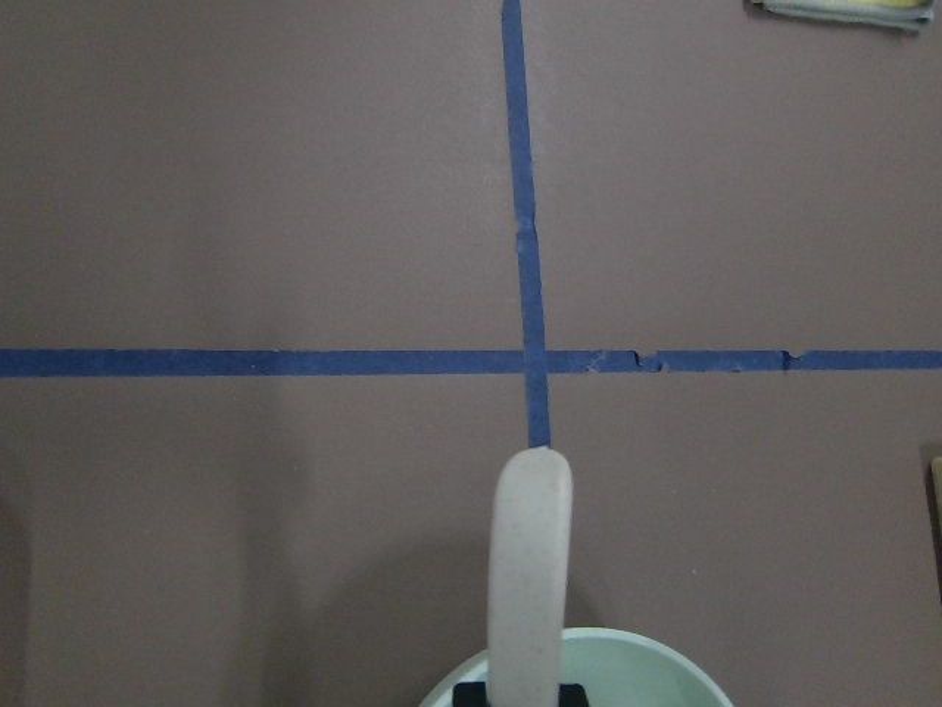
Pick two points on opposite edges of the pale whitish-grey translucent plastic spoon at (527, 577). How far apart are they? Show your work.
Real size ≈ 1.3 cm
Edge pixels: (488, 575), (566, 580)
Size in pixels = √((566 - 488)² + (580 - 575)²) = 78 px
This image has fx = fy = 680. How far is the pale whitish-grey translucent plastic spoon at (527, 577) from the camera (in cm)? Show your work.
Distance = focal length × real size / size in pixels = 680 × 1.3 / 78 = 11.3 cm
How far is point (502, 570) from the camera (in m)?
0.116
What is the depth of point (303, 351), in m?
0.263
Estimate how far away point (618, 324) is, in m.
0.301
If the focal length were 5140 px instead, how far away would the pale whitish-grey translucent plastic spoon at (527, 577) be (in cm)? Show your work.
Distance = focal length × real size / size in pixels = 5140 × 1.3 / 78 = 85.7 cm
